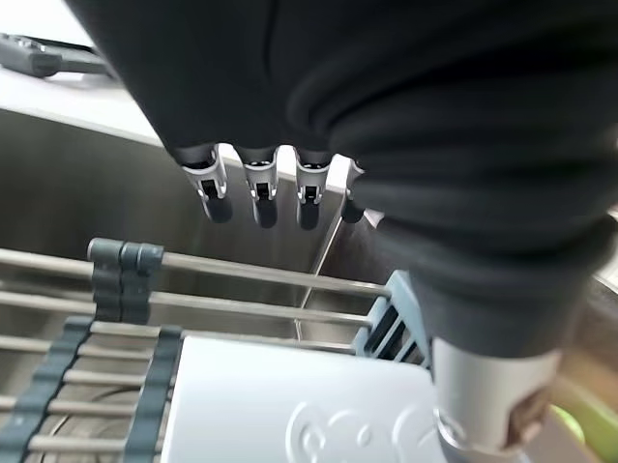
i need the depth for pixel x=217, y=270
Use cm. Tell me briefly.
It's about 19.9cm away.
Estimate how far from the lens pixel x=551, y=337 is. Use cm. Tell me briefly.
Roughly 6.2cm.
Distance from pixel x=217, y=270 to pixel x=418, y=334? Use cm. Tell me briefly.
About 13.8cm apart.
